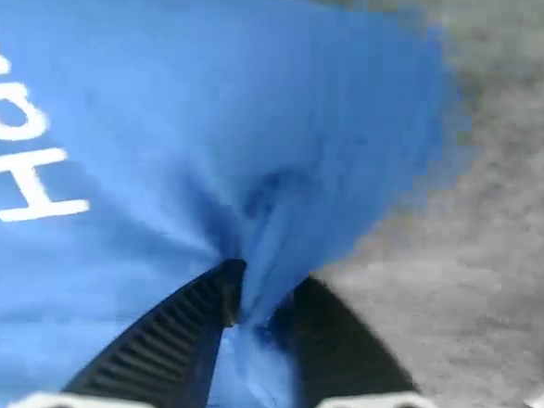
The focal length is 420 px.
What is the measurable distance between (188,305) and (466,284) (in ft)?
0.253

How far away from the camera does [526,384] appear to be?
148 millimetres

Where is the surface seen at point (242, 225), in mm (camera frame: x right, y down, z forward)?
(-8, 6, 114)

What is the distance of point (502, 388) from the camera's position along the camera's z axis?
15.1cm

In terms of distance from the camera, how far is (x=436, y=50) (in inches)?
3.10

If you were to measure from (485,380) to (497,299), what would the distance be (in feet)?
0.149

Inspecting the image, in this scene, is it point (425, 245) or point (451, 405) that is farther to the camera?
point (451, 405)

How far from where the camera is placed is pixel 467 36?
0.253 feet

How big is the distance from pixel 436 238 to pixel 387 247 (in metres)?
0.012

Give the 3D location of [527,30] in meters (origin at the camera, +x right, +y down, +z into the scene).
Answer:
(0.046, -0.031, 0.075)

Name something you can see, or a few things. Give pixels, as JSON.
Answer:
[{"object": "blue shirt", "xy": [199, 121]}]

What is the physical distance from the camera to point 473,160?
93mm

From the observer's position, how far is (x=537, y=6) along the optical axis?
0.073m

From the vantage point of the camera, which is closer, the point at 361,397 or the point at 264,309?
the point at 361,397

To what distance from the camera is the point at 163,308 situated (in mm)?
105

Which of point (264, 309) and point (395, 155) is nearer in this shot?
point (395, 155)

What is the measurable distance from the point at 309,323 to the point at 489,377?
0.086 m

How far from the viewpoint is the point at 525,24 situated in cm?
7.5
